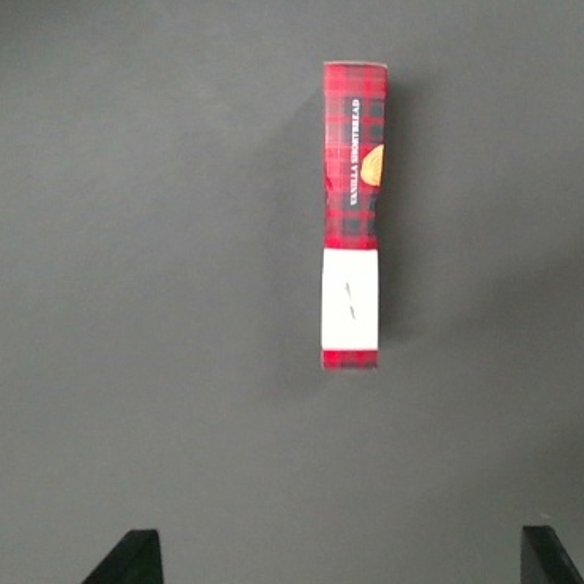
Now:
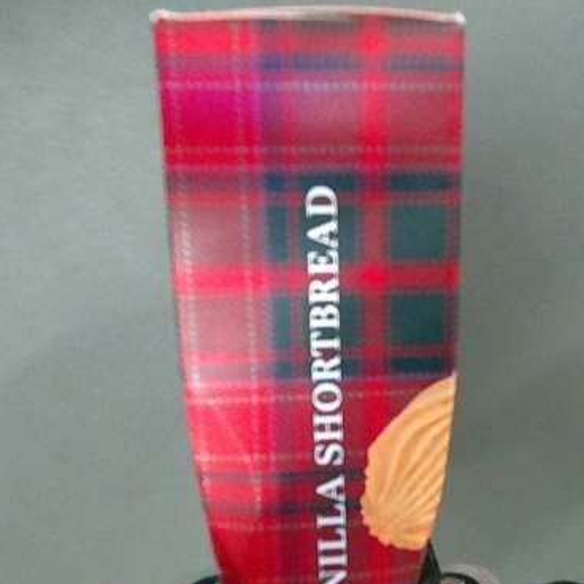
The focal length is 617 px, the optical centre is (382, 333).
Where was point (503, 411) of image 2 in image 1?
[491, 274]
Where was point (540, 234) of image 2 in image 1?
[523, 131]
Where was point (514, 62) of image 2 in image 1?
out of view
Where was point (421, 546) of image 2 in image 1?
moved
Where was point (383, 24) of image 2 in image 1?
moved
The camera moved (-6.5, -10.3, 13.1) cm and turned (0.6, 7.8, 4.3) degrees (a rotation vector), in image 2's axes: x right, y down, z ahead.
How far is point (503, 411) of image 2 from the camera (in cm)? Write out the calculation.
Same point in image 1: (491, 274)
Lens distortion: small
Corrected for the turn = (491, 274) rotated by (-0.6, -7.8, -4.3) degrees = (402, 277)
Disparity in y = 277 − 411 = -134 px
Pixels from centre = 277 − 333 = -56 px
Depth = (focal length × move down − pixels from centre × move ahead) / disparity = (617 × (-10.3) − (-56) × 13.1) / (-134) = (-6355.1 − (-733.6)) / (-134) = -5621.5 / (-134) = 42.0 cm
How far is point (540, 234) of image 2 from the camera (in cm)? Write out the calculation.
Same point in image 1: (523, 131)
Lens distortion: small
Corrected for the turn = (523, 131) rotated by (-0.6, -7.8, -4.3) degrees = (422, 135)
Disparity in x = 422 − 540 = -118 px
Pixels from centre = 422 − 382 = 40 px
Depth = (focal length × move right − pixels from centre × move ahead) / disparity = (617 × (-6.5) − 40 × 13.1) / (-118) = (-4010.5 − 524) / (-118) = -4534.5 / (-118) = 38.4 cm
